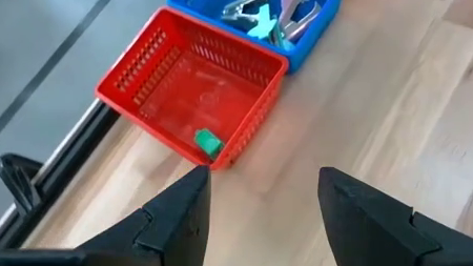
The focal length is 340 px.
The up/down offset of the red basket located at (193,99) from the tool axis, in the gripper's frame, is 0.036 meters down.
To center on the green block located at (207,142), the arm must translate left.
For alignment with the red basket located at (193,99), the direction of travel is left.
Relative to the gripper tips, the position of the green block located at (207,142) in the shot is higher.
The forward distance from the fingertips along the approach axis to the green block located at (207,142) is 0.188 meters.
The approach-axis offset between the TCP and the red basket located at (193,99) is 0.246 meters.
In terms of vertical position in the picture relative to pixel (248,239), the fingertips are further up.
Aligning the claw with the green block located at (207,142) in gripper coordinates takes 0.036 meters left and 0.060 meters down.
